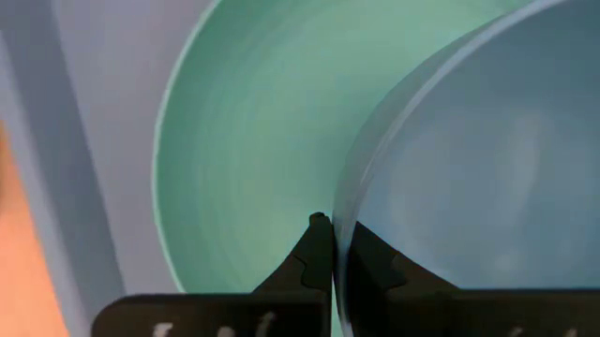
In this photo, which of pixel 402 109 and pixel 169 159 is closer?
pixel 402 109

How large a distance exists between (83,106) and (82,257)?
7.7cm

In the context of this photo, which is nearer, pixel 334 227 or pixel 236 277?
pixel 334 227

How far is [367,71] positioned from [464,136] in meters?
0.072

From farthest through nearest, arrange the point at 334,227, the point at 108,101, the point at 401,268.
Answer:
the point at 108,101, the point at 334,227, the point at 401,268

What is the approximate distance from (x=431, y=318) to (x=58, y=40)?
7.46 inches

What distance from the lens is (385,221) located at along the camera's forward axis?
4.69 inches

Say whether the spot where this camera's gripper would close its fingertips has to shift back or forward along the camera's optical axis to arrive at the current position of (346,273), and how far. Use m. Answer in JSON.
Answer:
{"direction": "back", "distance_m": 0.026}

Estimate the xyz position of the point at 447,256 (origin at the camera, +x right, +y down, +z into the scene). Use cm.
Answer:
(6.2, 3.6, 12.8)

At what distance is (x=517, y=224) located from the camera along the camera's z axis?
0.127 m

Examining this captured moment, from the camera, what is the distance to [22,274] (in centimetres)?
16.4

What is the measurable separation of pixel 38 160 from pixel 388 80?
0.177 m

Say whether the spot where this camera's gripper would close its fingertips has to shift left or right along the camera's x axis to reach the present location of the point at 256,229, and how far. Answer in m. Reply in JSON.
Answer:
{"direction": "left", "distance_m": 0.035}

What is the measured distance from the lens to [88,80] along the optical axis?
0.492ft

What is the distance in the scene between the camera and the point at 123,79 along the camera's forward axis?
0.499 ft

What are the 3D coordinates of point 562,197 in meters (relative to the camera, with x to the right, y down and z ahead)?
(0.106, 0.011, 0.123)

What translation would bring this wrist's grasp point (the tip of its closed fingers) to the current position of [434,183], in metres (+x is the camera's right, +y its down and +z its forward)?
(0.042, -0.015, 0.010)

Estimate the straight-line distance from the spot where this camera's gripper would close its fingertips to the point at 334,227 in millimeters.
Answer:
17

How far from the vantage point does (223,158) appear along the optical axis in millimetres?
157

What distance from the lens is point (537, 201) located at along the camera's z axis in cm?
12.4

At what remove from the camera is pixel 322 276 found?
64 mm

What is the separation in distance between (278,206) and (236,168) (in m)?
0.031

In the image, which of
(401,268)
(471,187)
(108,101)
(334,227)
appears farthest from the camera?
(108,101)

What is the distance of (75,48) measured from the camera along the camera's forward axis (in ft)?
0.481

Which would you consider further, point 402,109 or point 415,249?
point 415,249

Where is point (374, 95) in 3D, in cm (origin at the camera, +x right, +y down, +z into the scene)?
(4.0, -4.2, 16.9)

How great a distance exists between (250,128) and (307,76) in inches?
1.62
